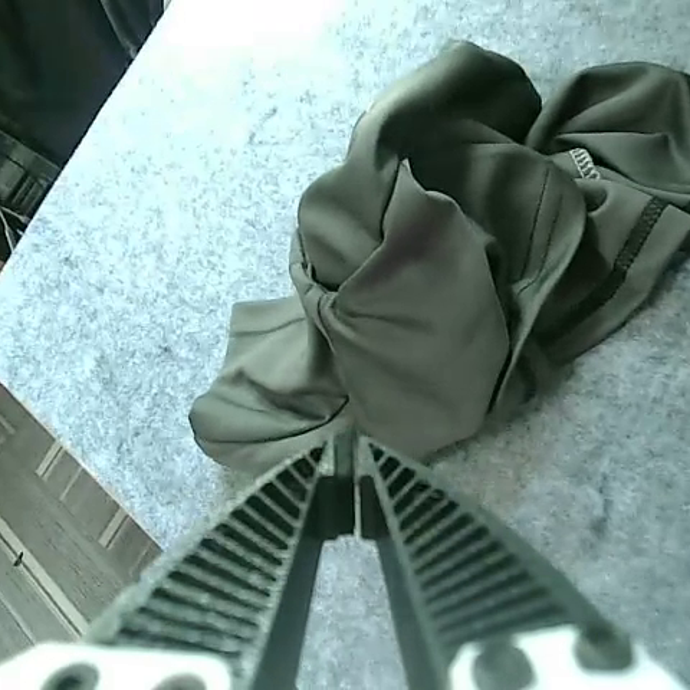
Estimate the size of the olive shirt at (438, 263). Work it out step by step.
Real size ≈ 25.4 cm
Edges: (213, 457), (665, 68)
Size in pixels = √((665 - 213)² + (457 - 68)²) = 596 px
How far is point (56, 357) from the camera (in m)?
0.39
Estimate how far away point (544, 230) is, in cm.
24.8
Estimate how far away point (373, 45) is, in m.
0.35
